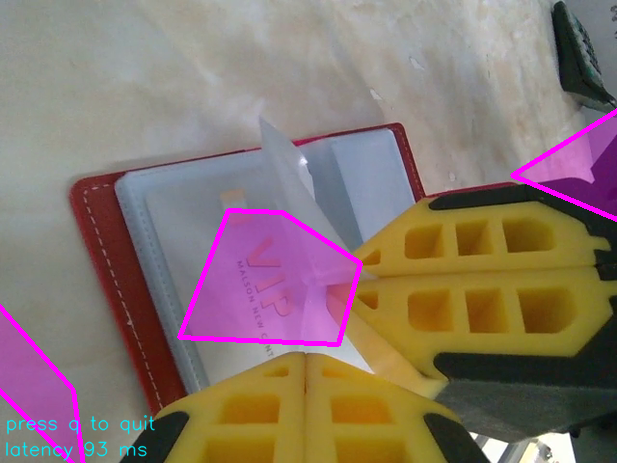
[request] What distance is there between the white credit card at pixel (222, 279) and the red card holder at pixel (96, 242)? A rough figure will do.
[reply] Just about 3 cm.
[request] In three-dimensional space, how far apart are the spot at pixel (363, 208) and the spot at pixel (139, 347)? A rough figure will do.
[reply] Estimated: 10 cm.
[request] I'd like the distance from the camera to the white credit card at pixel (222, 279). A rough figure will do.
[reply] Looks like 11 cm.
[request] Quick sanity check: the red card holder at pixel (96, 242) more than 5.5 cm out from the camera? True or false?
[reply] True
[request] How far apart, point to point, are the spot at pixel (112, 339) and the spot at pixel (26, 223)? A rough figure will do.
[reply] Looks like 4 cm.
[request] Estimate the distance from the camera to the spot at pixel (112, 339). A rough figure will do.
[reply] Its depth is about 10 cm.
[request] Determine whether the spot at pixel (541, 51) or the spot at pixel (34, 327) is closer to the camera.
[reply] That's the spot at pixel (34, 327).
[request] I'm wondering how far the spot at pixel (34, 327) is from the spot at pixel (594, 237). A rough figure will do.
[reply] Around 13 cm, point to point.
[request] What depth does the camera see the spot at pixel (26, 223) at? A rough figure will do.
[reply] Somewhere near 9 cm.
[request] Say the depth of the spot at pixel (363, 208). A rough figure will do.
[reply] 15 cm or so.
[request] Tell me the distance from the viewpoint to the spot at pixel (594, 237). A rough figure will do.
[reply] Approximately 8 cm.
